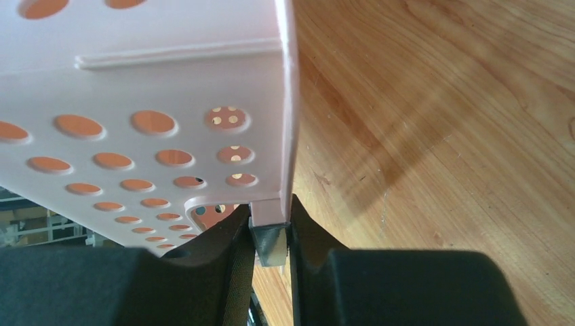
Operator: how far away is point 327,13 from the camera in this shot
Use a full sentence.
Robot: From the lens, point 327,13 is about 25.9 centimeters away.
Operator: Does point 409,99 lie farther from the camera than point 343,145? Write 1 for yes and 0 for no.
Robot: 0
Operator: From point 343,145, how far is point 386,223? Use a full sentence.
Robot: The segment joining point 343,145 and point 386,223 has a length of 7.5 centimeters.
